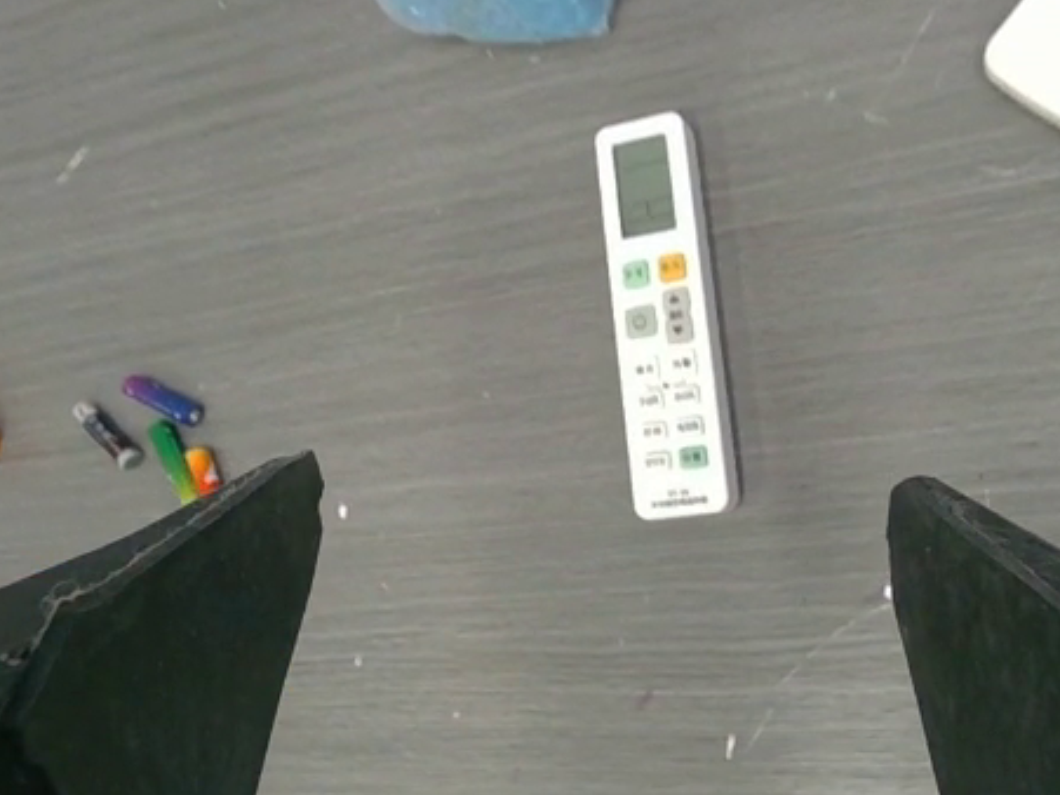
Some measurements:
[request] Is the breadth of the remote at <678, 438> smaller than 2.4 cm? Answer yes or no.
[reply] no
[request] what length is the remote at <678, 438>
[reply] 14.9 cm
